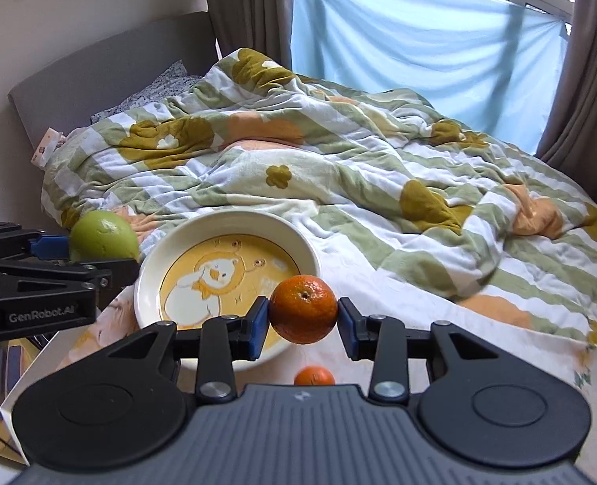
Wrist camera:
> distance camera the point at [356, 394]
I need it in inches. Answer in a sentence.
From the viewpoint of this photo, the point at [356, 394] is 2.2 inches away.
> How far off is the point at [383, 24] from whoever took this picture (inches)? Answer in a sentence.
In this image, the depth of the point at [383, 24] is roughly 40.2 inches.
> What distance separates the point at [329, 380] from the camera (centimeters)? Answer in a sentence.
The camera sees the point at [329, 380] at a depth of 22.4 centimeters.
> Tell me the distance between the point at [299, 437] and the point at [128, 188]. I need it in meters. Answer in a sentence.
The point at [299, 437] and the point at [128, 188] are 0.849 meters apart.
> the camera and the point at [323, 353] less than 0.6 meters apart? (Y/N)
Y
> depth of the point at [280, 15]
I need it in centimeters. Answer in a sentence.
The range from the camera to the point at [280, 15] is 104.7 centimeters.
